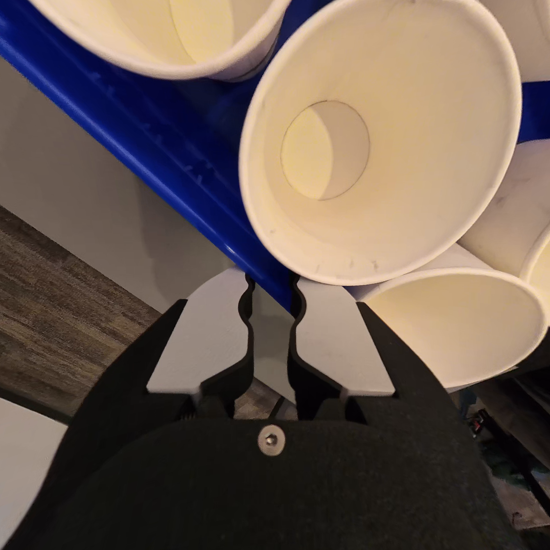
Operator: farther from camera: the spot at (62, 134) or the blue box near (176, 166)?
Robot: It would be the spot at (62, 134).
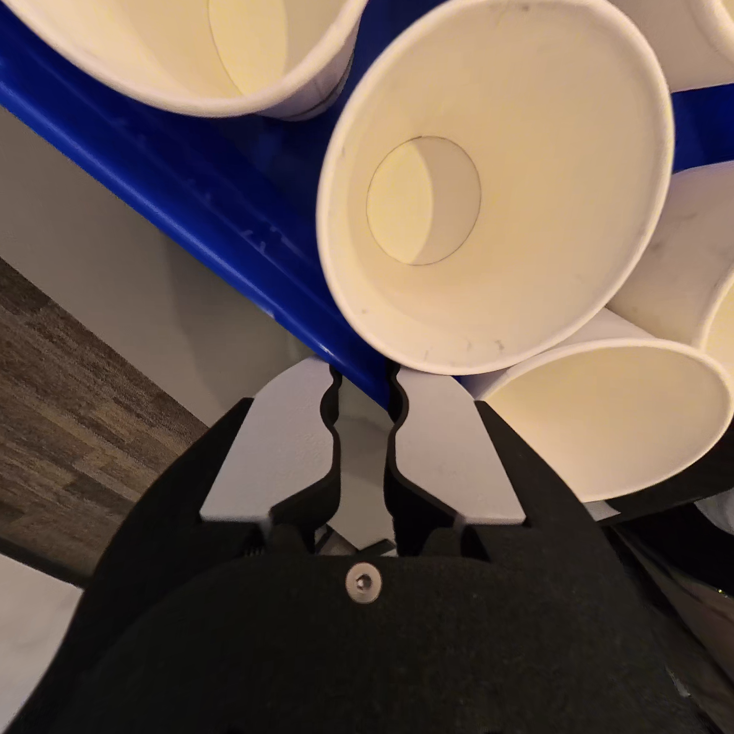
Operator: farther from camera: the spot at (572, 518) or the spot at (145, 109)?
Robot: It would be the spot at (145, 109).
